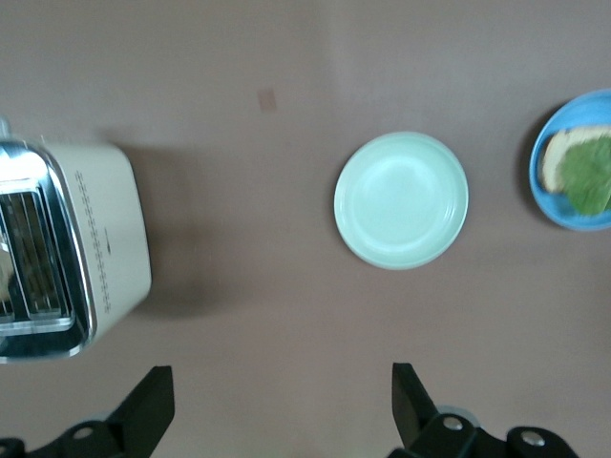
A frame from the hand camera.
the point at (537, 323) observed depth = 61.4cm
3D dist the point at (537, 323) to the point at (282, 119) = 53.4cm
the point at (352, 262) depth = 59.0cm
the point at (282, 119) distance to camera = 54.3cm
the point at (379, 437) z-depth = 65.9cm
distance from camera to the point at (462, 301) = 60.5cm
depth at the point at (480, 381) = 63.6cm
